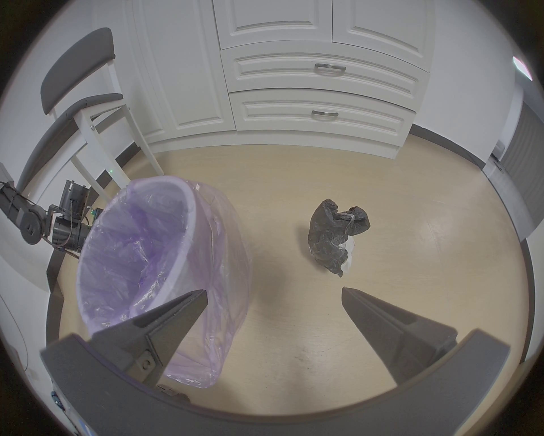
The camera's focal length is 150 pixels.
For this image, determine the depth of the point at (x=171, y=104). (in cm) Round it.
53 centimetres
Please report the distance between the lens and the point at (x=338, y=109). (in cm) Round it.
47 centimetres
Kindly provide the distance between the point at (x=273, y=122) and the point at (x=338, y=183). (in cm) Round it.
39 centimetres
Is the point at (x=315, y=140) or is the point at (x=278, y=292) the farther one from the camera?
The point at (x=315, y=140)
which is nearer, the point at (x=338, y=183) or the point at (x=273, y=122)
The point at (x=338, y=183)
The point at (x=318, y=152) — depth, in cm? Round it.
62 centimetres
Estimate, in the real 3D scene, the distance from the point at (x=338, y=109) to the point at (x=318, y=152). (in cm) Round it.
21 centimetres
